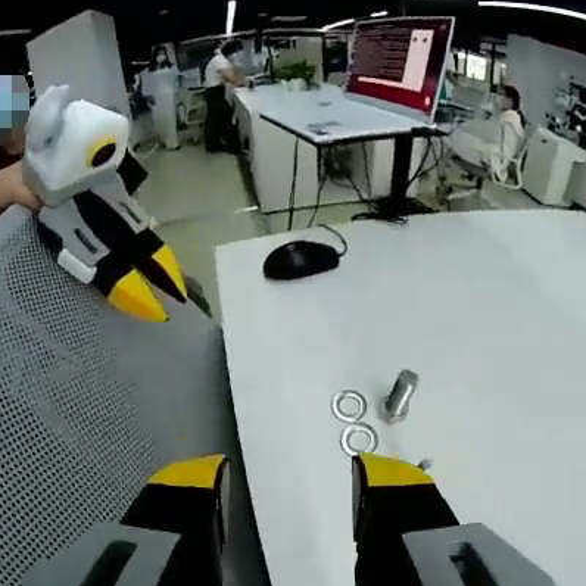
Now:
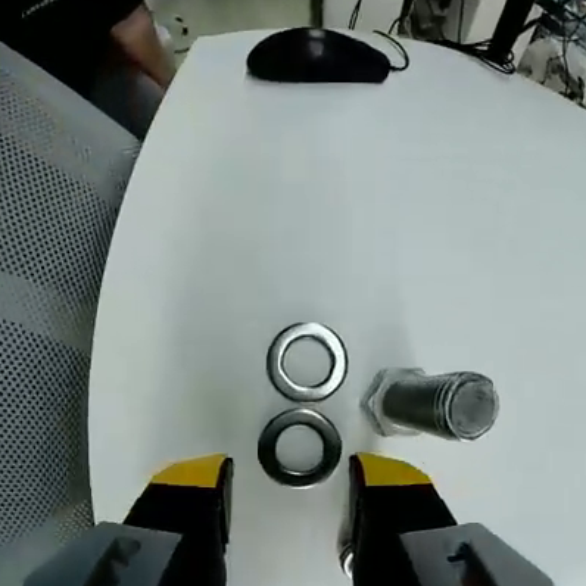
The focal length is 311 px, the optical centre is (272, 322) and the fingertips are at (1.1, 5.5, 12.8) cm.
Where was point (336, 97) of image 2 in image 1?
[317, 284]
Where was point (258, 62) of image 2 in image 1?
[271, 270]
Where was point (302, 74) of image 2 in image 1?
[296, 274]
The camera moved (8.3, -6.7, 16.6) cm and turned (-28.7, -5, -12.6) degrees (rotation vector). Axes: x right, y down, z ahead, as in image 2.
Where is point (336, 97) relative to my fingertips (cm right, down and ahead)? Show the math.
In image 1: (317, 284)
Lens distortion: too large to triangulate
Depth ≈ 17.9 cm
Right of the camera ≈ 4.6 cm
Down from the camera ≈ -16.3 cm
Offset = (right, down, depth) - fingertips = (4.6, -16.3, 17.9) - (1.1, 5.5, 12.8) = (3.5, -21.8, 5.1) cm
Between the fingers? no
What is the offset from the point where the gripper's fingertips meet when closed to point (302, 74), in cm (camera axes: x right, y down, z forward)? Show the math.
In image 1: (296, 274)
Lens distortion: too large to triangulate
Depth ≈ 17.6 cm
Right of the camera ≈ 2.2 cm
Down from the camera ≈ -18.5 cm
Offset = (right, down, depth) - fingertips = (2.2, -18.5, 17.6) - (1.1, 5.5, 12.8) = (1.1, -24.0, 4.8) cm
Between the fingers? no
